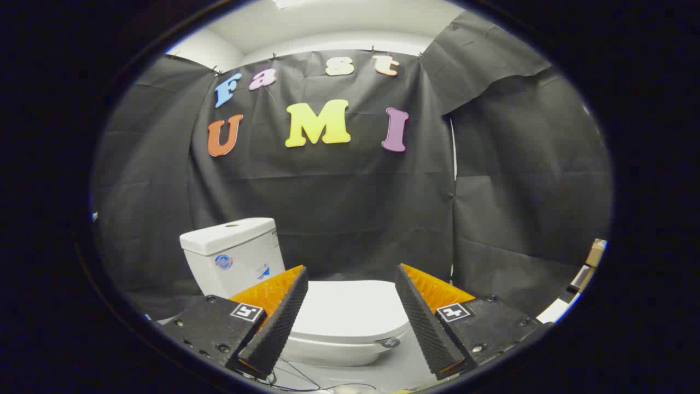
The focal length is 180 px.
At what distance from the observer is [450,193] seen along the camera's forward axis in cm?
94.2

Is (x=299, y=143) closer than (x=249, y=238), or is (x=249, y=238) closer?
(x=249, y=238)

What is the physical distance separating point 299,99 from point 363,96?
0.429m

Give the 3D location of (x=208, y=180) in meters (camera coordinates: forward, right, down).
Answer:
(0.931, -1.064, -0.156)

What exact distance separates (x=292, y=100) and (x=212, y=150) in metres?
0.722

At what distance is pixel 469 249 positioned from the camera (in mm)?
797

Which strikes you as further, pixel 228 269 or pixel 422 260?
pixel 422 260

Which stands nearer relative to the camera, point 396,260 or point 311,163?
point 311,163

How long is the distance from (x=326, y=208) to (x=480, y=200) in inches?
34.63

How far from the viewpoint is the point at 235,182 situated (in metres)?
0.988

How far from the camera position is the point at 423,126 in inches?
38.62

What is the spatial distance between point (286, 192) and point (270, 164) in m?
0.232

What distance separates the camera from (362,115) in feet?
3.209

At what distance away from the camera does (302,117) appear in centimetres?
96.1

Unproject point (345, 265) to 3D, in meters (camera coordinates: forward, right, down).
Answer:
(1.122, -0.062, 0.515)

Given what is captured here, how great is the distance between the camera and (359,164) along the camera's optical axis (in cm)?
102.8

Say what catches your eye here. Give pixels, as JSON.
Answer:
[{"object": "white ceramic bowl", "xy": [333, 353]}, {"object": "pale grey floor", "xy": [394, 372]}, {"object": "small dark oval tag", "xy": [390, 342]}]

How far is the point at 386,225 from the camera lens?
1.099 m
